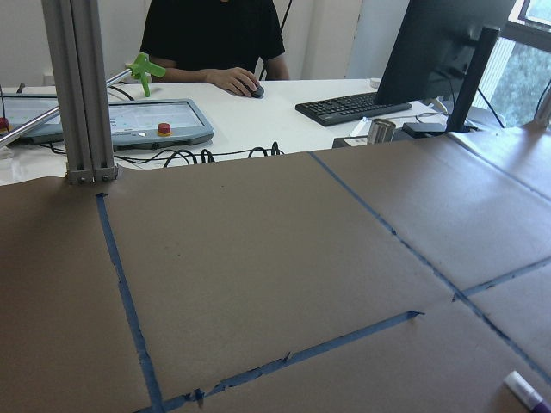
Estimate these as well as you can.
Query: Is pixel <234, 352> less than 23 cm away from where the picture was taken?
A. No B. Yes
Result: A
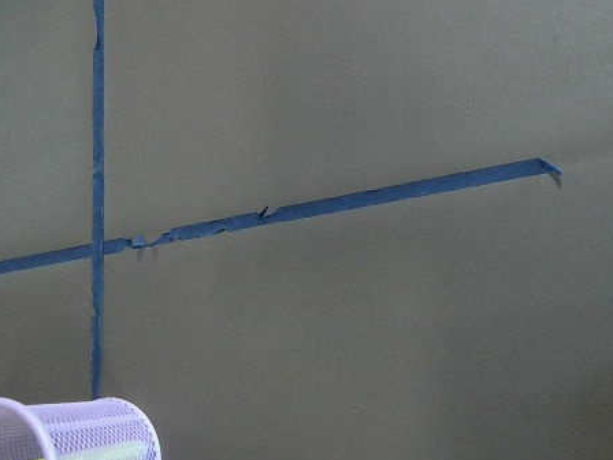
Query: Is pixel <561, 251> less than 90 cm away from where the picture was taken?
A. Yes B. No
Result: A
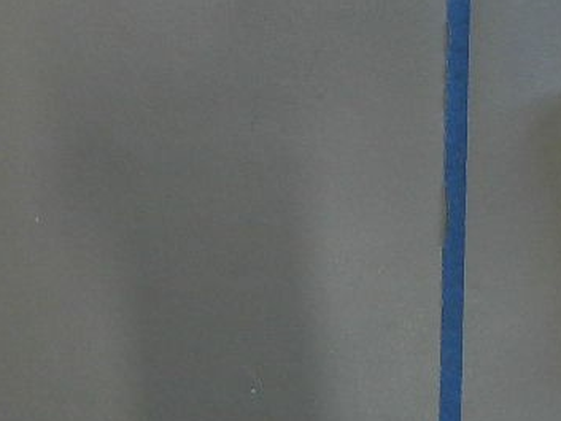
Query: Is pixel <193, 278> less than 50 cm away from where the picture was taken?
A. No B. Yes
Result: B
